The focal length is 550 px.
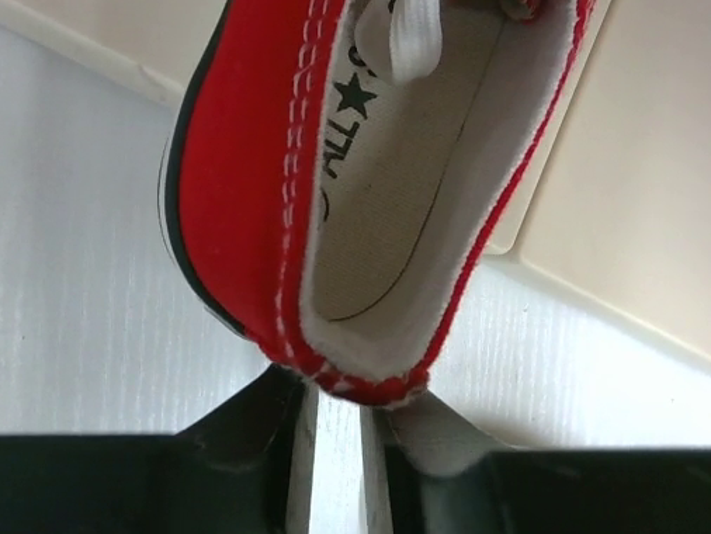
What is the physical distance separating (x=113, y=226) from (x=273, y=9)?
9.7 centimetres

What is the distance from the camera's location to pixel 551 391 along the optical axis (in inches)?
8.39

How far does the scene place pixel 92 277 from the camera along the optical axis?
0.15 meters

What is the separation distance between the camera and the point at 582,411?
22.1cm

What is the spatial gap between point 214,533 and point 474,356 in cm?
15.9

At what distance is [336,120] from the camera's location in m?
0.12

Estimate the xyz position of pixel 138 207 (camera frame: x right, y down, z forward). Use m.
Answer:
(-0.061, -0.017, 0.151)

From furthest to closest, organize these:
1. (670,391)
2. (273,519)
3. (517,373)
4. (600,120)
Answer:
(670,391) > (517,373) > (600,120) > (273,519)

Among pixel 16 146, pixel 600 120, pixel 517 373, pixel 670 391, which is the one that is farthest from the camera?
pixel 670 391

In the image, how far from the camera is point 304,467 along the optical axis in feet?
0.36

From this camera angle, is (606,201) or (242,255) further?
(606,201)

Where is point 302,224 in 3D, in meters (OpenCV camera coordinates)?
(-0.007, -0.005, 0.069)

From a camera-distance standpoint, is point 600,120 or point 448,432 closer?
point 448,432

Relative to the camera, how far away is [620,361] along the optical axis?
22.4cm

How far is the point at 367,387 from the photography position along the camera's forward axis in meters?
0.07

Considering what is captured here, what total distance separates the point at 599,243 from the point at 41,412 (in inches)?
6.90

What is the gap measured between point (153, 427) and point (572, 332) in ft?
0.51

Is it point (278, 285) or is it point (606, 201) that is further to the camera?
point (606, 201)

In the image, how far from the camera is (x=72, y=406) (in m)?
0.15

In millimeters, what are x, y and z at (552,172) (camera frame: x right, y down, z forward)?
(60, -29, 169)

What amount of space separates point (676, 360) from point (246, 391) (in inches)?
8.21

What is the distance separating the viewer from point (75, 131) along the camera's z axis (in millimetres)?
143

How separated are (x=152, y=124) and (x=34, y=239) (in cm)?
4.4
